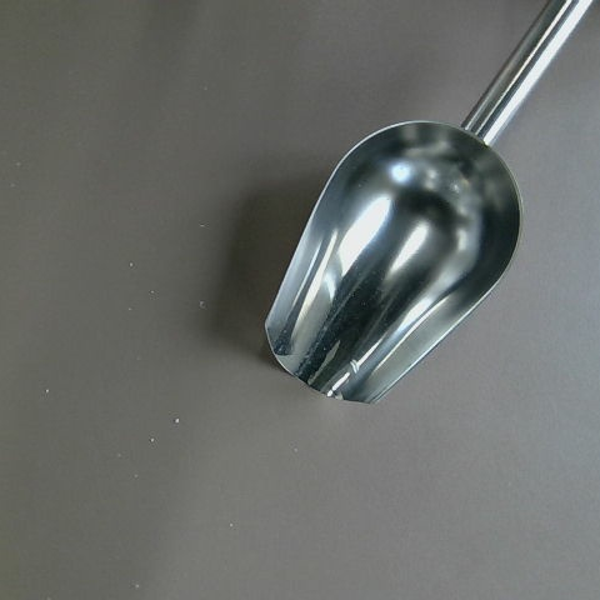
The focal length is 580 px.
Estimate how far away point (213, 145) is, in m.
0.32
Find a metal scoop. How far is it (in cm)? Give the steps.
Position in the image: (408, 243)
Opposite edges: (355, 146), (517, 227)
Size in pixels = √((517 - 355)² + (227 - 146)²) = 181 px
True size ≈ 8.9 cm
Depth = focal length · true size / size in pixels = 580 · 8.9 / 181 = 28.5 cm
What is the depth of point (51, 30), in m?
0.32
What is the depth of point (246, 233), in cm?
32.0
